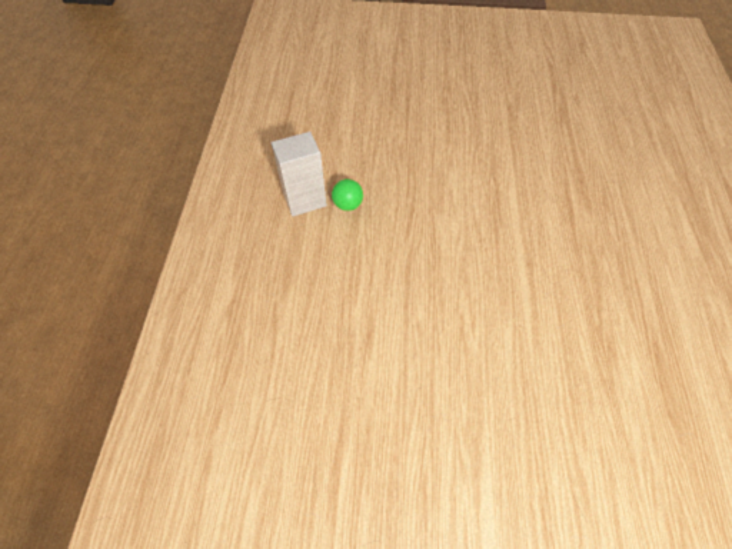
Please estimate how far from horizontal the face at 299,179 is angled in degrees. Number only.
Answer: 90
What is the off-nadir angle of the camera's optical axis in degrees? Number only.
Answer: 29
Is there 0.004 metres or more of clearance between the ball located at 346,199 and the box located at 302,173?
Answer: yes
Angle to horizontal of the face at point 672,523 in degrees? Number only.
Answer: 0
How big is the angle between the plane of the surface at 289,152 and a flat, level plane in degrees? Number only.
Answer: 1
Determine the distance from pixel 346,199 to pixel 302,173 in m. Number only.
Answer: 0.063
